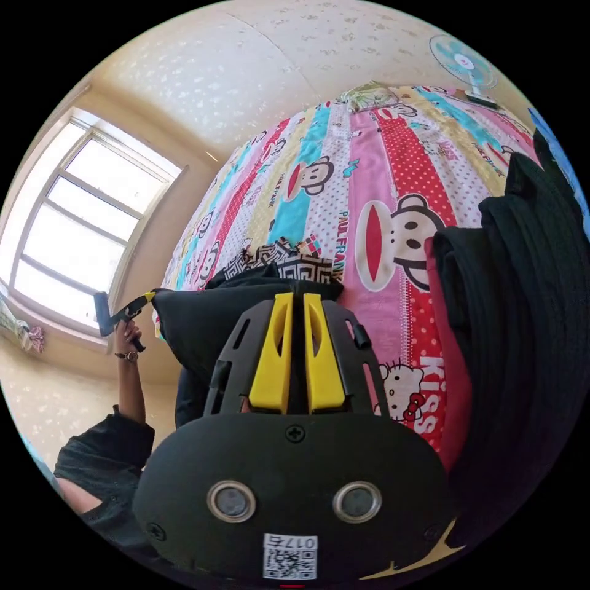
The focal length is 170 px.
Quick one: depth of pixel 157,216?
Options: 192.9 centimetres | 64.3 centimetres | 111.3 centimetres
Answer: 111.3 centimetres
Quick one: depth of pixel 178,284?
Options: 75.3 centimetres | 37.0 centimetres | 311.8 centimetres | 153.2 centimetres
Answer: 75.3 centimetres
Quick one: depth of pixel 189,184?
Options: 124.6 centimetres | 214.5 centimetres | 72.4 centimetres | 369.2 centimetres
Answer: 124.6 centimetres
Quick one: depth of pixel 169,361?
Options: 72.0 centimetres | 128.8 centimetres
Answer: 128.8 centimetres
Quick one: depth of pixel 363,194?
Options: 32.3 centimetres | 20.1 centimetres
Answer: 32.3 centimetres
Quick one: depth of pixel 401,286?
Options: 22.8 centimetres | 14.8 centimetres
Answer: 22.8 centimetres
